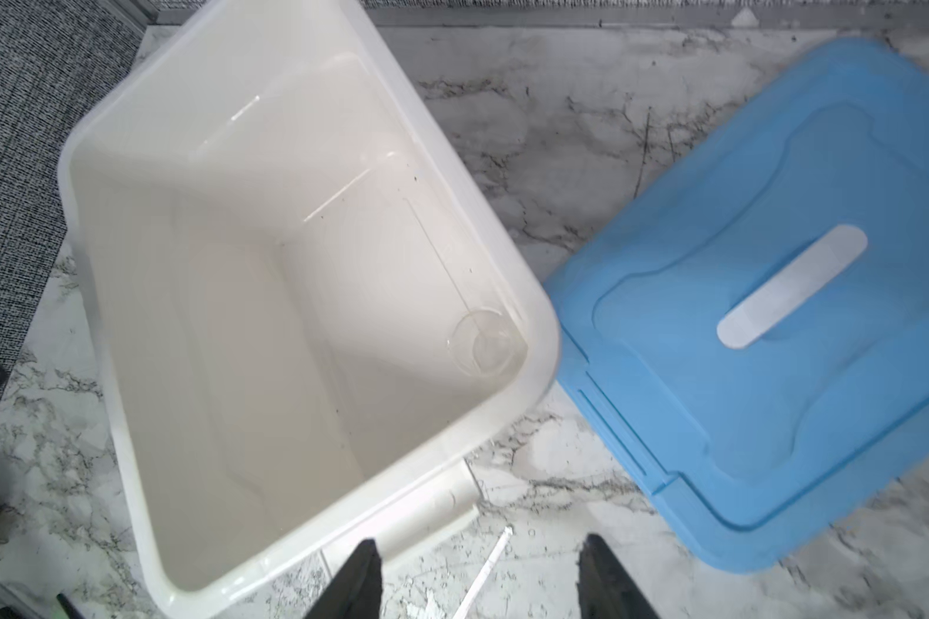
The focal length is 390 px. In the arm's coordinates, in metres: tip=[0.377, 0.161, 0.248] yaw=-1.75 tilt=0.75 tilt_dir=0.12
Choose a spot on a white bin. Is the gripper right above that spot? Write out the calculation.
White bin: pixel (327, 331)
Where the gripper would land: (546, 477)
Gap right in the image ≈ -0.209 m
Gap up in the image ≈ 0.127 m
Image right, in the arm's axes = (cos(yaw), sin(yaw)) = (cos(-1.75), sin(-1.75)) = (-0.178, -0.984)
Image up, in the arm's axes = (-sin(yaw), cos(yaw)) = (0.984, -0.178)
Move = gap right × image right + gap up × image up = -0.209 × (-0.178, -0.984) + 0.127 × (0.984, -0.178) = (0.162, 0.183) m
Goal = tip + move = (0.377, 0.161) + (0.162, 0.183) = (0.539, 0.344) m
Distance to move = √(0.162² + 0.183²) = 0.244 m
Lined up (within 0.02 m)? 0.244 ≥ 0.02, so no
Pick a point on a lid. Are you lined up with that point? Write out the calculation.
Lid: pixel (804, 309)
Where the gripper would land: (546, 477)
Gap right in the image ≈ 0.185 m
Gap up in the image ≈ 0.108 m
Image right, in the arm's axes = (cos(yaw), sin(yaw)) = (cos(-1.75), sin(-1.75)) = (-0.178, -0.984)
Image up, in the arm's axes = (-sin(yaw), cos(yaw)) = (0.984, -0.178)
Move = gap right × image right + gap up × image up = 0.185 × (-0.178, -0.984) + 0.108 × (0.984, -0.178) = (0.073, -0.201) m
Goal = tip + move = (0.377, 0.161) + (0.073, -0.201) = (0.450, -0.040) m
Distance to move = √(0.073² + (-0.201)²) = 0.214 m
Lined up (within 0.02 m)? 0.214 ≥ 0.02, so no
